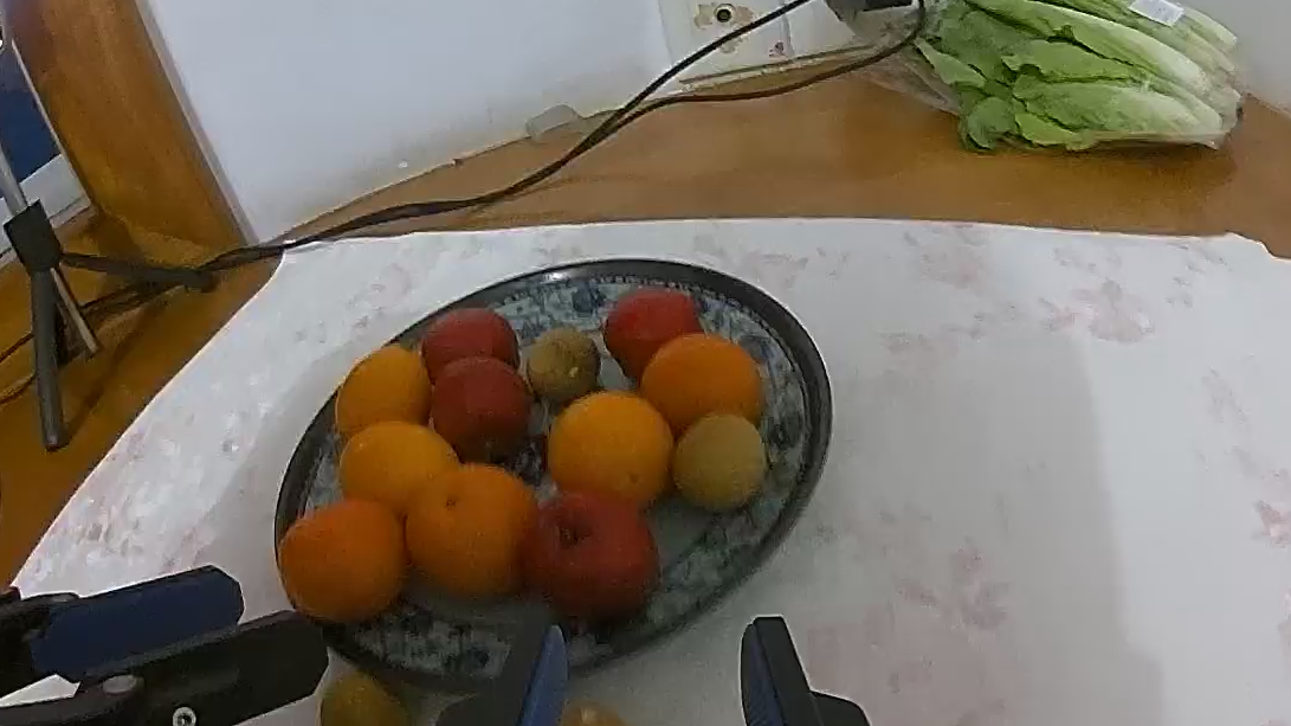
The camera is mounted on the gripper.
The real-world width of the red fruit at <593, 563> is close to three centimetres.
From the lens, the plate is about eighteen centimetres away.
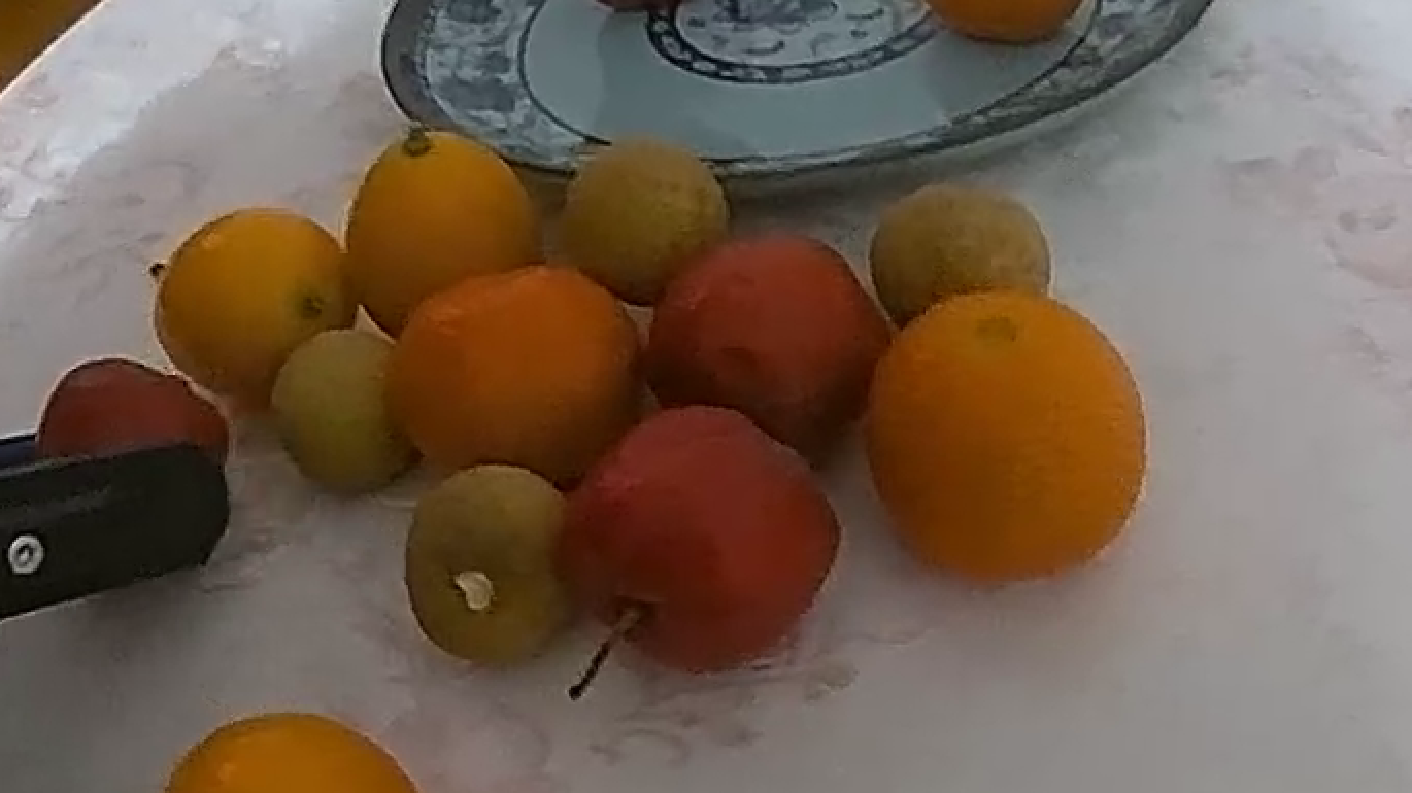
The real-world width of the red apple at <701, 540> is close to three centimetres.
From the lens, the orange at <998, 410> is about fourteen centimetres away.
